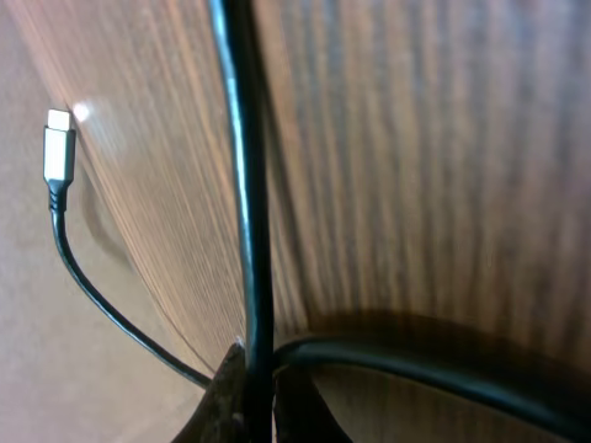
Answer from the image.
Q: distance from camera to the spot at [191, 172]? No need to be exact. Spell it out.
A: ten centimetres
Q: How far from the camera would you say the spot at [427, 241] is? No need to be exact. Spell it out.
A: five centimetres
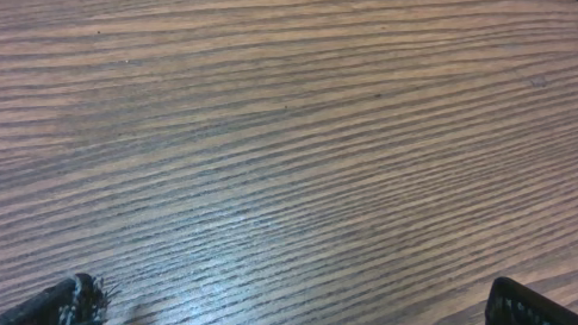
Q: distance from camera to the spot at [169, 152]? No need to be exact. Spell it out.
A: fifteen centimetres
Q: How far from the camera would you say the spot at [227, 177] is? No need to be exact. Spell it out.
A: fifteen centimetres
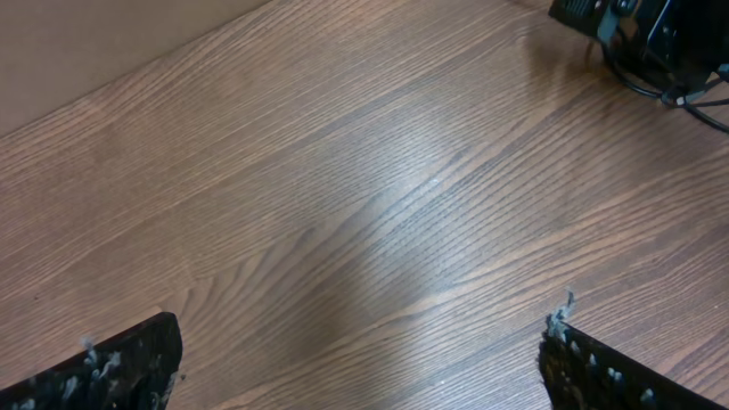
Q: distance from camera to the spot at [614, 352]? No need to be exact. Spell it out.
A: seven centimetres
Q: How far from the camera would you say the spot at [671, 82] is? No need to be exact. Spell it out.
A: thirty-two centimetres
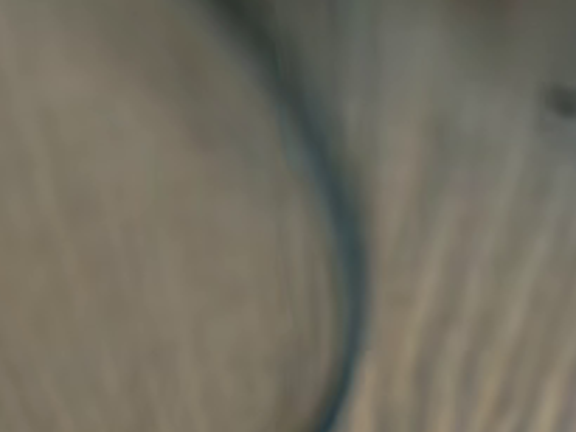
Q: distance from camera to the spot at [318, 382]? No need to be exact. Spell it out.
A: twenty-one centimetres
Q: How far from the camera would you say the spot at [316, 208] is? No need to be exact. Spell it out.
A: seventeen centimetres
